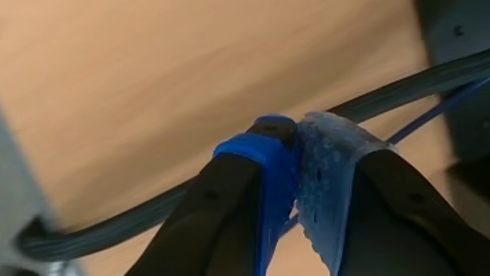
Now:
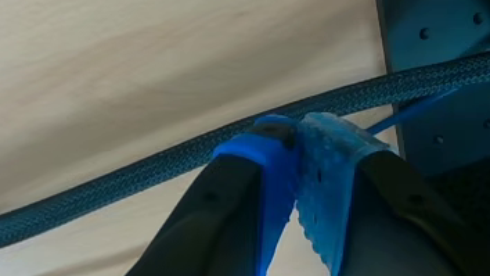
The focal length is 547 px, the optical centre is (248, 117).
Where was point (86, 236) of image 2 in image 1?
hidden
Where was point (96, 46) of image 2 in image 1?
[178, 69]
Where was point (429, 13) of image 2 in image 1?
[462, 12]
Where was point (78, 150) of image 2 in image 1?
[168, 159]
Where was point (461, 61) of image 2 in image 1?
out of view
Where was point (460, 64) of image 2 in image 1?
out of view
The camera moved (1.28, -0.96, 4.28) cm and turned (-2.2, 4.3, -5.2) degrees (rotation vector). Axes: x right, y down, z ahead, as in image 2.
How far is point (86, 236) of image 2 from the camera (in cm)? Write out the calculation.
In image 1: hidden, so can't triangulate
Depth ~ 28.6 cm
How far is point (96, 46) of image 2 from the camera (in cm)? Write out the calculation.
In image 1: (178, 69)
Lens distortion: small
With the camera's turn undone = (178, 69) rotated by (2.2, -4.3, 5.2) degrees = (141, 39)
Shift in x = 141 - 96 = 45 px
Pixels from centre = 141 - 248 = -107 px
Depth = (focal length * move right - pixels from centre * move ahead) / shift = (547 * 1.28 - (-107) * 4.28) / 45 = (700.16 - (-457.96)) / 45 = 1158.12 / 45 = 25.7 cm
